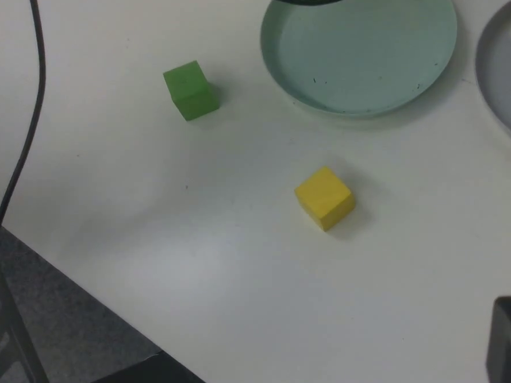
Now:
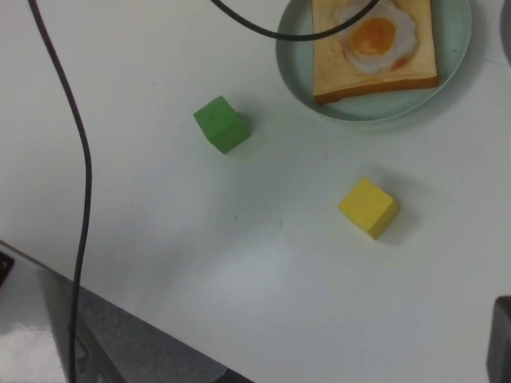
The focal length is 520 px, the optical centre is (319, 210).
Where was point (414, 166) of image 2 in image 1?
[377, 167]
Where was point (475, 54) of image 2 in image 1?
[454, 72]
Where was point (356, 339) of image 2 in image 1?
[287, 328]
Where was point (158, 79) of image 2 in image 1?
[134, 35]
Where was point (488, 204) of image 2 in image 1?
[442, 215]
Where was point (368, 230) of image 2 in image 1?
[320, 219]
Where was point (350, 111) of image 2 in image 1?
[325, 102]
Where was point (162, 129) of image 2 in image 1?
[127, 84]
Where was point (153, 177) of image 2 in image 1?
[107, 130]
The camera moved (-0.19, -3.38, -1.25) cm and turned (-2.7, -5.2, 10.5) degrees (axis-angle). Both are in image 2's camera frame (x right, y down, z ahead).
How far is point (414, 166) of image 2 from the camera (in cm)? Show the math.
In image 1: (377, 167)
Lens distortion: small
With the camera's turn undone = (377, 167) rotated by (2.7, 5.2, -10.5) degrees = (414, 127)
Parallax in y = 127 − 166 = -39 px
Pixels from centre = 127 − 210 = -83 px
Depth = (focal length × move down − pixels from centre × move ahead) / parallax = (520 × (-3.38) − (-83) × (-1.25)) / (-39) = (-1757.6 − 103.75) / (-39) = -1861.35 / (-39) = 47.7 cm
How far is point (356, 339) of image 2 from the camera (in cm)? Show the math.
In image 1: (287, 328)
Lens distortion: small
With the camera's turn undone = (287, 328) rotated by (2.7, 5.2, -10.5) degrees = (354, 302)
Parallax in y = 302 − 339 = -37 px
Pixels from centre = 302 − 210 = 92 px
Depth = (focal length × move down − pixels from centre × move ahead) / parallax = (520 × (-3.38) − 92 × (-1.25)) / (-37) = (-1757.6 − (-115)) / (-37) = -1642.6 / (-37) = 44.4 cm
